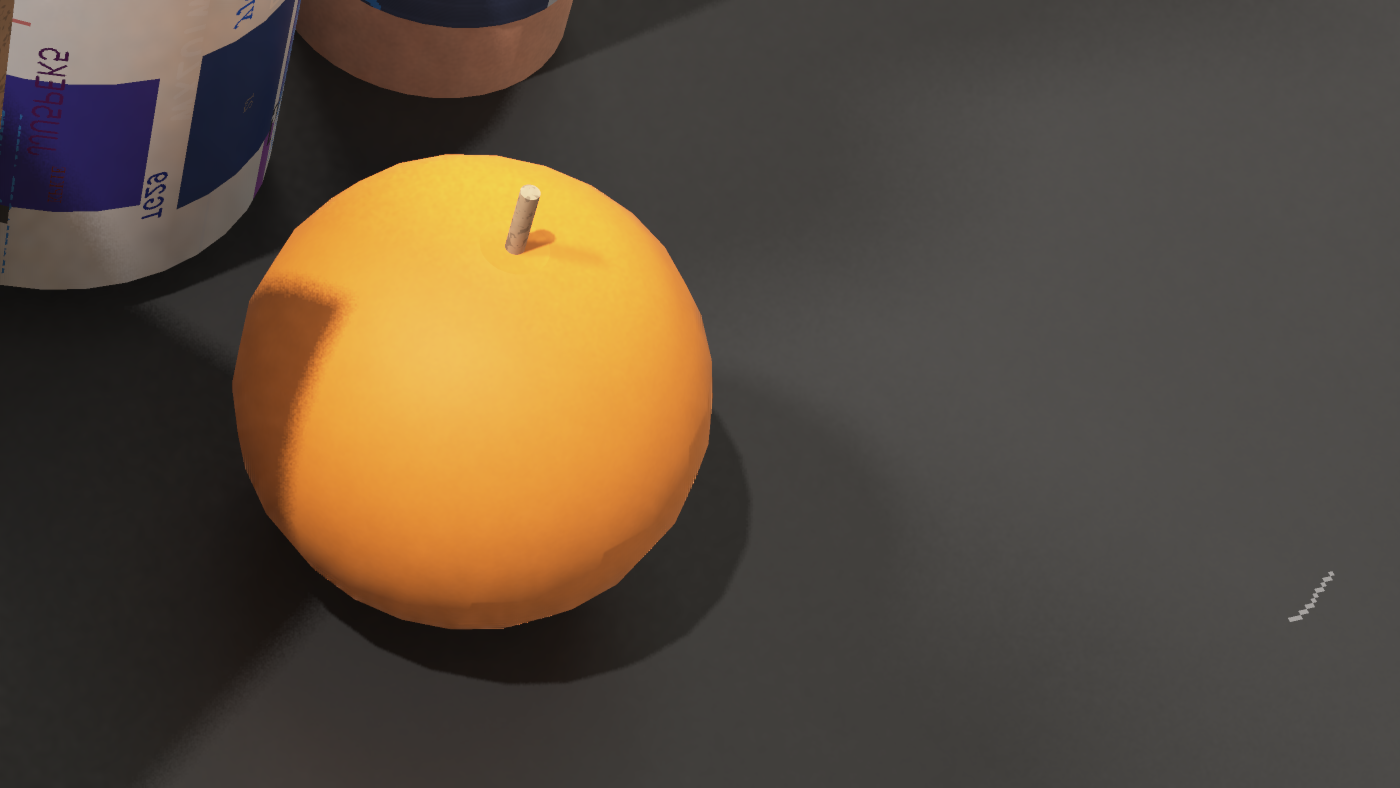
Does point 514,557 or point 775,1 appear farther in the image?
point 775,1

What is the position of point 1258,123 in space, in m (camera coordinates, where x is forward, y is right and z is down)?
(0.564, 0.089, -0.043)

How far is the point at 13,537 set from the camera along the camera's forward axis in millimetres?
459

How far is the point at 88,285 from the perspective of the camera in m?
0.480

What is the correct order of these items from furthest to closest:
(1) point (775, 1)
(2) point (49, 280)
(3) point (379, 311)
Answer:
(1) point (775, 1) > (2) point (49, 280) > (3) point (379, 311)

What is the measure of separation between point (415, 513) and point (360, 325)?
0.078 ft

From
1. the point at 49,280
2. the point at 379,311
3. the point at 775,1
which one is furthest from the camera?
the point at 775,1

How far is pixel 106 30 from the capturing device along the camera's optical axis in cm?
44.2

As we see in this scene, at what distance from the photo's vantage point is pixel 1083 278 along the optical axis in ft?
1.749

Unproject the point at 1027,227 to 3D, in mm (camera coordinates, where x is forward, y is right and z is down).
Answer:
(537, 50, -25)

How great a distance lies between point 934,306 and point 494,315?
11.2cm

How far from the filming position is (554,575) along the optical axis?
1.437ft

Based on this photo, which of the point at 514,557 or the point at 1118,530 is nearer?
the point at 514,557

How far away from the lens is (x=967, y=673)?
1.577 ft

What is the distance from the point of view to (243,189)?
19.26 inches

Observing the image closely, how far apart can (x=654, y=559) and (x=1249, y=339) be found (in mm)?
108

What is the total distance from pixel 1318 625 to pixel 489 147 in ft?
0.457

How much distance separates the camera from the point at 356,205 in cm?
44.1

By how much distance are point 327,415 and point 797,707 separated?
0.267ft

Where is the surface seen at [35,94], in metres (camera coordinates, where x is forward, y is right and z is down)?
(0.449, -0.085, -0.038)

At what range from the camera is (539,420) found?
16.80 inches

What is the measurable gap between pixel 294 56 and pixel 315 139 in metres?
0.017
